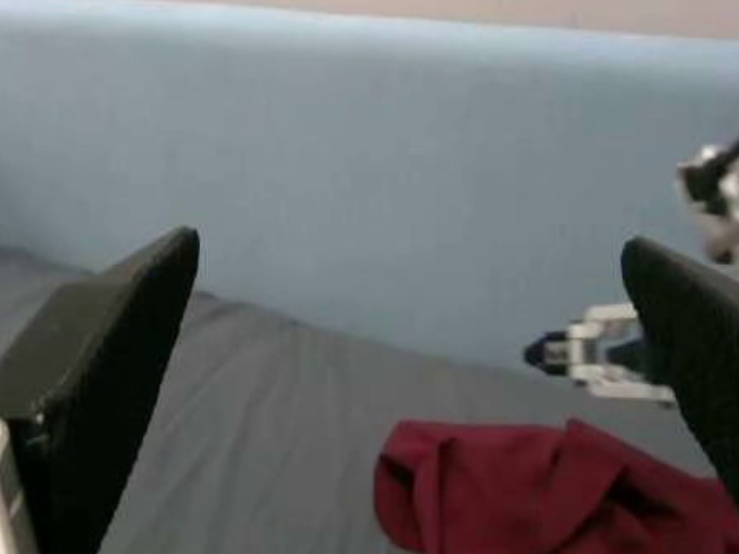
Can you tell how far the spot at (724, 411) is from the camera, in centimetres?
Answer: Roughly 9.7 cm from the viewpoint.
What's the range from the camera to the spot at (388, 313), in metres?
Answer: It's roughly 0.839 m from the lens.
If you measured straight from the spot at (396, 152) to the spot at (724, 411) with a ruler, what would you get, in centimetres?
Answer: Straight line: 70.4 cm.
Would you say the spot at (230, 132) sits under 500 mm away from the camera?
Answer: no
